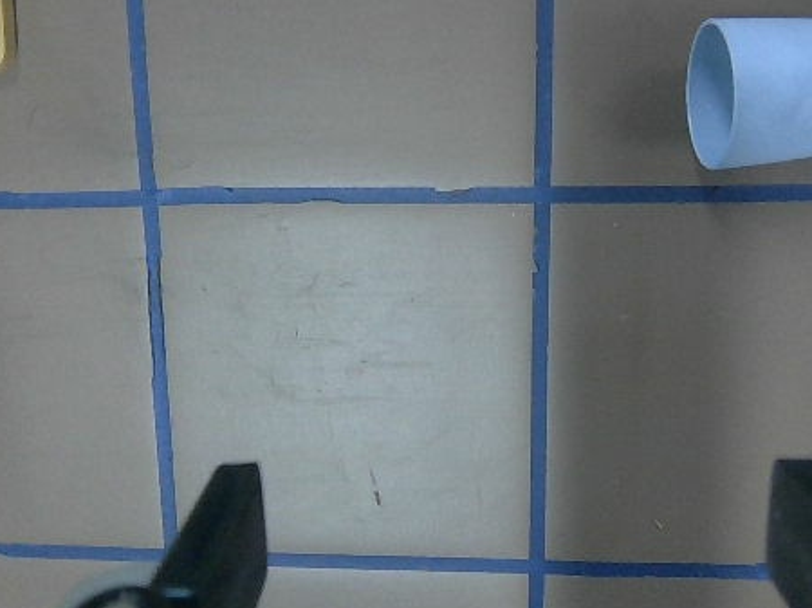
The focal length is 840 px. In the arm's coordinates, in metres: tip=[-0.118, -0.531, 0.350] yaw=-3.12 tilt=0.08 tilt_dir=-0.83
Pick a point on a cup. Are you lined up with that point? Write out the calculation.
Cup: at (778, 89)
Where the gripper would land: (517, 247)
Gap right in the picture ≈ 0.128 m
Gap up in the picture ≈ 0.086 m
Picture right, in the arm's axes = (cos(yaw), sin(yaw)) = (cos(-3.12), sin(-3.12)) = (-1.000, -0.022)
Picture up, in the arm's axes = (-sin(yaw), cos(yaw)) = (0.022, -1.000)
Move = gap right * picture right + gap up * picture up = 0.128 * (-1.000, -0.022) + 0.086 * (0.022, -1.000) = (-0.126, -0.089) m
New position = tip + move = (-0.118, -0.531) + (-0.126, -0.089) = (-0.244, -0.620) m
Length of the move = sqrt((-0.126)^2 + (-0.089)^2) = 0.154 m
Lined up (within 0.02 m)? 0.154 >= 0.02, so no
